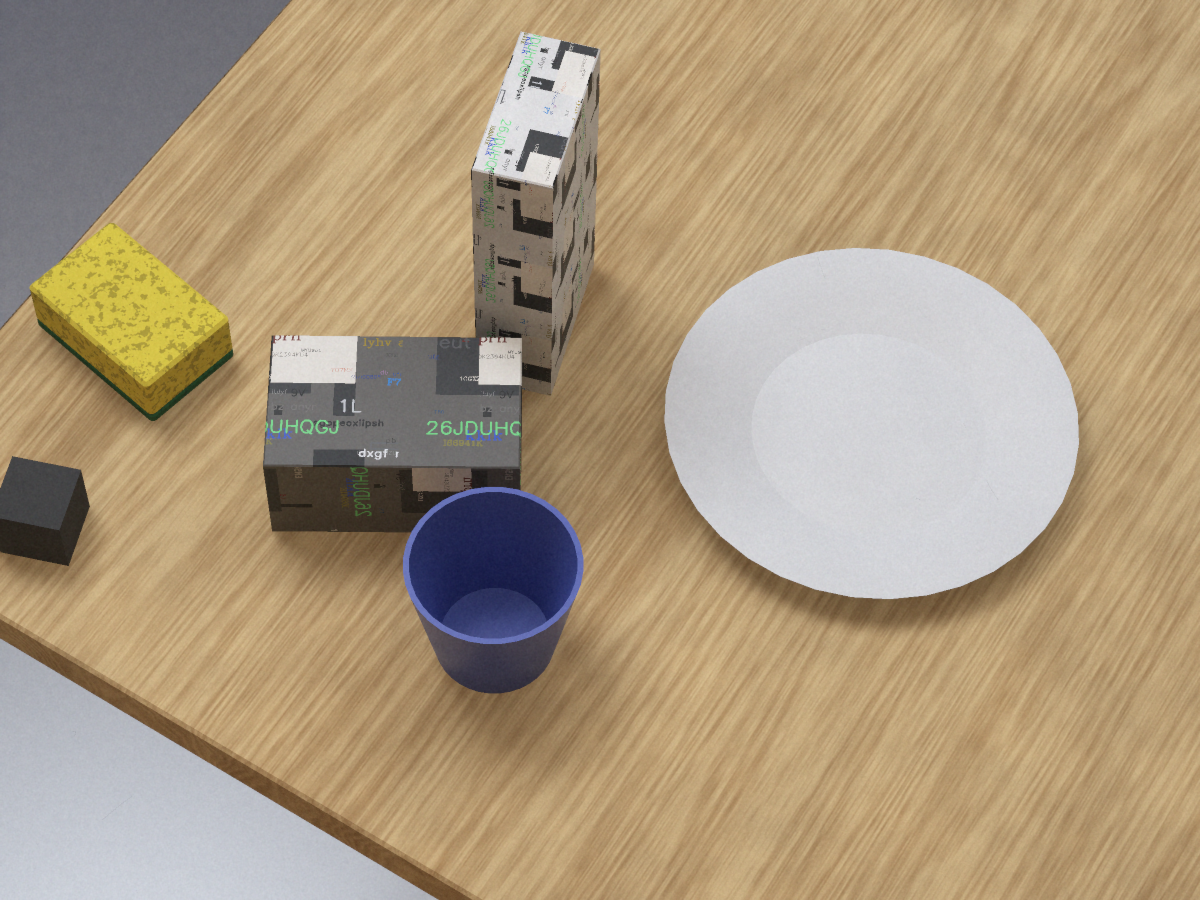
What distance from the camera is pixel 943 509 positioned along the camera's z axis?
1608 millimetres

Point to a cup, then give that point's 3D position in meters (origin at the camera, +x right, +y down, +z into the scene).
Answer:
(493, 584), at (-0.055, 0.070, 1.576)

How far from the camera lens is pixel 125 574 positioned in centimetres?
158.3

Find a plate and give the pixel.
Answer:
(871, 423)

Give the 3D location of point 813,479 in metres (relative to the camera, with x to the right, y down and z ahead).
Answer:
(0.113, 0.016, 1.616)

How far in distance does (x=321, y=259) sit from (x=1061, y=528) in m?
0.43

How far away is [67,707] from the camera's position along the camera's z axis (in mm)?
2481

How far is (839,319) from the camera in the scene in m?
1.67

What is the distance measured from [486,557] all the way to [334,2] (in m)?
0.40

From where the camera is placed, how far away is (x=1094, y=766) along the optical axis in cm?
153.6

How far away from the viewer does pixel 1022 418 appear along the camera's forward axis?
64.22 inches

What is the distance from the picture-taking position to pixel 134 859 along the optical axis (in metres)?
2.41

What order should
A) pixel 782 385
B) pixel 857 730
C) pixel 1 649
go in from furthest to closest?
pixel 1 649
pixel 782 385
pixel 857 730

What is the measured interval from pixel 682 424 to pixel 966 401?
157mm

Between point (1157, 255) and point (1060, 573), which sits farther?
point (1157, 255)

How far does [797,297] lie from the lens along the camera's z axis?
1.67m

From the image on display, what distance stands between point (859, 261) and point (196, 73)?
128.6cm

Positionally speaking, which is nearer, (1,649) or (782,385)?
(782,385)

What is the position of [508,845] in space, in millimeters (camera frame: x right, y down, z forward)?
(-45, 196, 1506)
